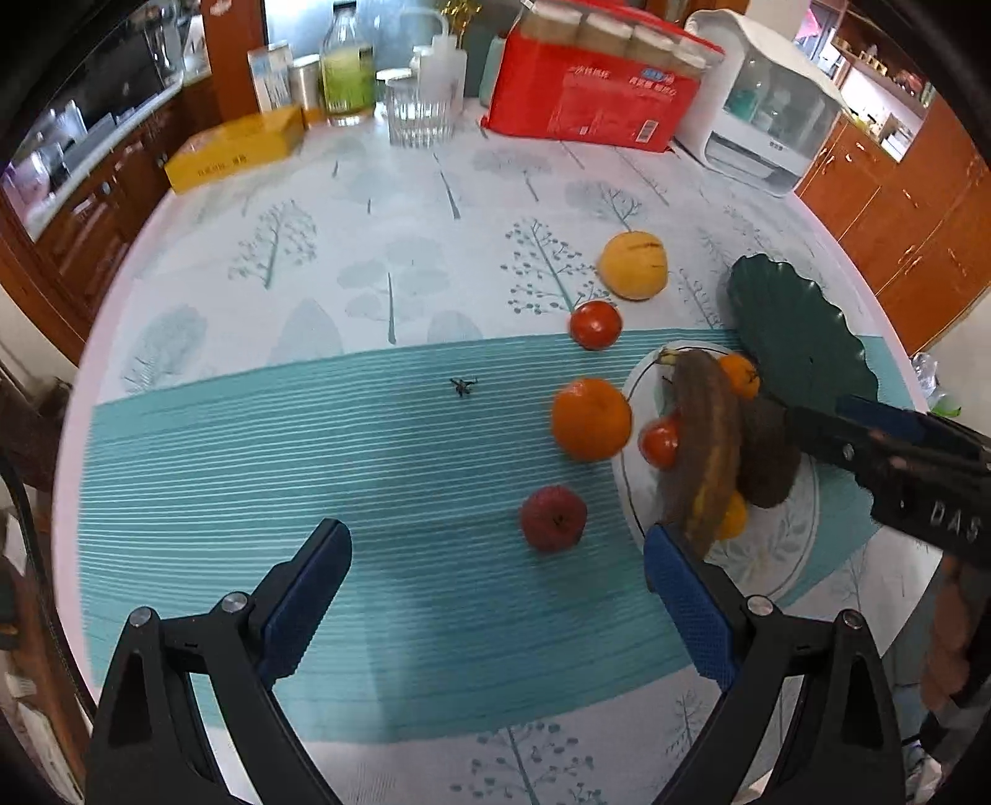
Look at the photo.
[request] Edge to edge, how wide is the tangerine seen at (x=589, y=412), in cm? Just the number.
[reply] 4.4
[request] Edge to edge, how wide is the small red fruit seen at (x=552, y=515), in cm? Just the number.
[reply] 3.3
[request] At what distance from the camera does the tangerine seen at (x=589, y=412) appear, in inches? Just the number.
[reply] 7.5
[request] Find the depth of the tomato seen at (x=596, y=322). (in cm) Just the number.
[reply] 23.1
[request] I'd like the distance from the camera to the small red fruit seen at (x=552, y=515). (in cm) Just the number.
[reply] 17.6
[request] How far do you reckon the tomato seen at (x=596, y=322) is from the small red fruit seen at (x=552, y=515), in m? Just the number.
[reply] 0.126
